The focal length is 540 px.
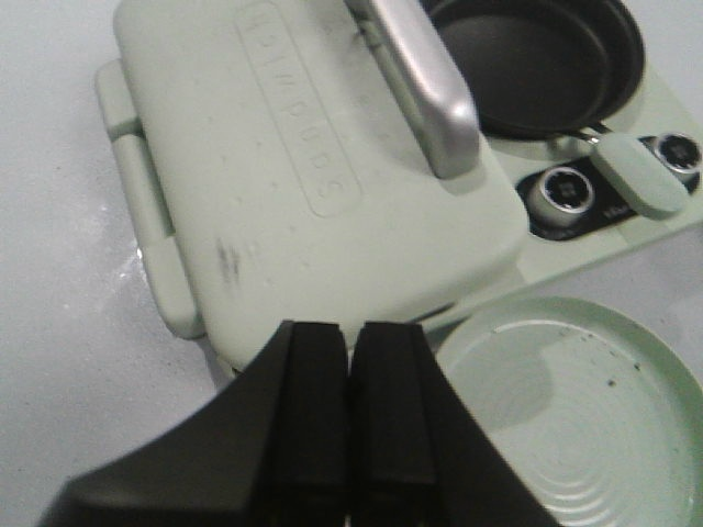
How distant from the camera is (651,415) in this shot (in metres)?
0.341

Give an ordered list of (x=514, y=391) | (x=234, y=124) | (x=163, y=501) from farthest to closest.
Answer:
1. (x=514, y=391)
2. (x=234, y=124)
3. (x=163, y=501)

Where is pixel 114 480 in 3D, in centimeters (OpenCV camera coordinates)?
(-2.8, 2.8, 6.4)

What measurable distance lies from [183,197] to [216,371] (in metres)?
0.122

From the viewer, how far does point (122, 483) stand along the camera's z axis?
0.063 m

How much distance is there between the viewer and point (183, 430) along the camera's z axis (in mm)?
75

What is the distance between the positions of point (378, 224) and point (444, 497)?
0.195 metres

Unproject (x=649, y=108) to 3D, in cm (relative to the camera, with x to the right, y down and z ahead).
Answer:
(20.9, -9.2, 38.3)

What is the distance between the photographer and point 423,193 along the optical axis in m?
0.261

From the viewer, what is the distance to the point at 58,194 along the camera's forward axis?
381 mm

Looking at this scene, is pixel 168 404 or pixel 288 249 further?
pixel 168 404

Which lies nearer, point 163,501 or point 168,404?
point 163,501

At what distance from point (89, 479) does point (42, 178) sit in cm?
38.1

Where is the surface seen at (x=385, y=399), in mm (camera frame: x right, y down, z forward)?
(5, 26, 87)

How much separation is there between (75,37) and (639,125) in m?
0.441

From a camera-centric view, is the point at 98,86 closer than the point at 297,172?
No

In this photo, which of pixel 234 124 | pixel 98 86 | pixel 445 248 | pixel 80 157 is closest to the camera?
pixel 445 248

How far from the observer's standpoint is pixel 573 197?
32.0cm

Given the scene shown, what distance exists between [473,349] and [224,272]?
177 mm

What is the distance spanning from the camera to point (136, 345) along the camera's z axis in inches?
13.37

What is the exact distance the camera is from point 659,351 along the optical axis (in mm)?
349

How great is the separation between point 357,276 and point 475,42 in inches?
9.34

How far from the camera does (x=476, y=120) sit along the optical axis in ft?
0.791
